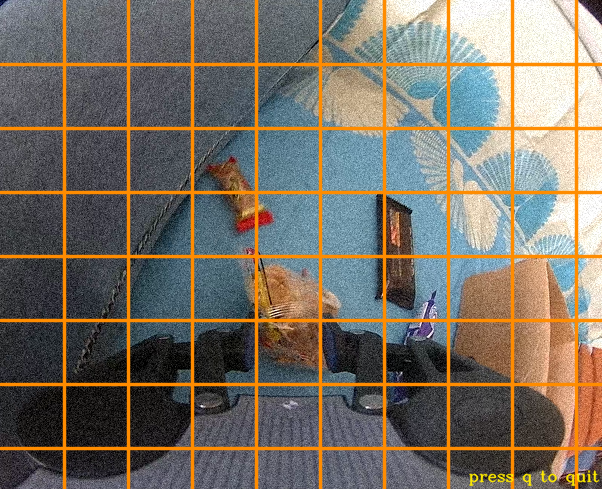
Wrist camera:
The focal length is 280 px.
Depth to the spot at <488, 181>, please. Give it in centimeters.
43.5cm.
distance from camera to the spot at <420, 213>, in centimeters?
34.4cm.
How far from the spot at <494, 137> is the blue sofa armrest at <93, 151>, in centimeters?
55.1cm.
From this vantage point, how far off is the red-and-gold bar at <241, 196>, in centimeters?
22.2cm.
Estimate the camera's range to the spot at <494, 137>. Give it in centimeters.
37.2cm.
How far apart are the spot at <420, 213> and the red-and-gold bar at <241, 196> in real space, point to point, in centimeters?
24.5cm.
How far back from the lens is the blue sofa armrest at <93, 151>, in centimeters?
6.6cm.
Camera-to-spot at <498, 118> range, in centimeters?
34.7cm.
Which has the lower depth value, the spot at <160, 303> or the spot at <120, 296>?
The spot at <120, 296>.
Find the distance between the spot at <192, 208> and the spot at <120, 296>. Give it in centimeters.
10.0cm.
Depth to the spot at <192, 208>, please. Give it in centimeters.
21.6cm.
